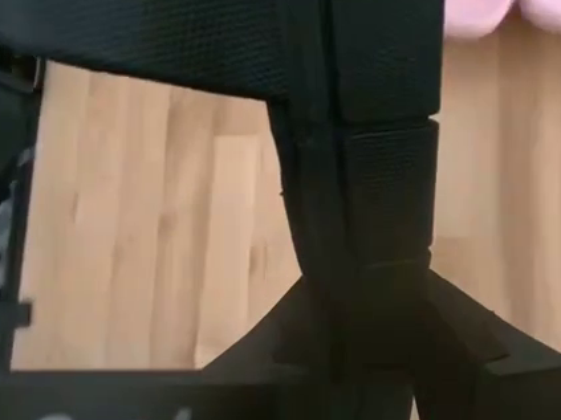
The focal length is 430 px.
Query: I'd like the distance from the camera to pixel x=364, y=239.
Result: 0.074 metres.
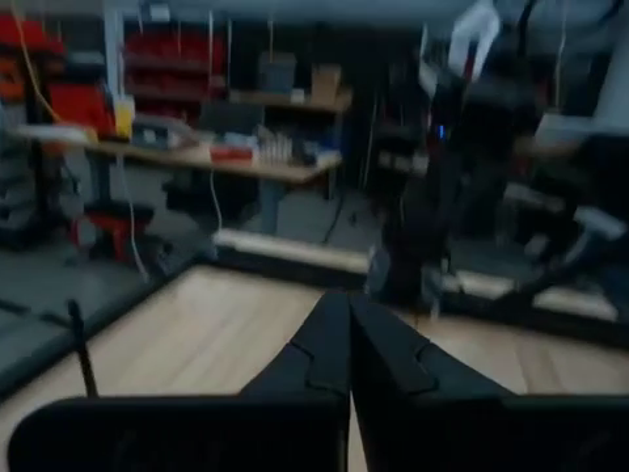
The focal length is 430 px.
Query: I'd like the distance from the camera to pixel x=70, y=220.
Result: 3.387 metres.
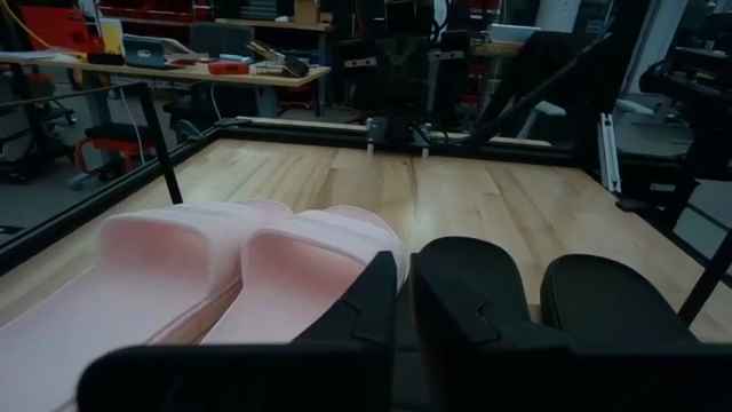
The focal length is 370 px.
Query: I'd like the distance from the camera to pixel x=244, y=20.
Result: 4.722 metres.
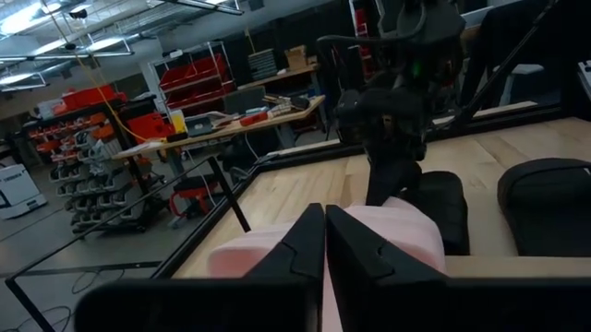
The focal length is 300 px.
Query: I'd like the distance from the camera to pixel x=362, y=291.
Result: 0.064 metres.
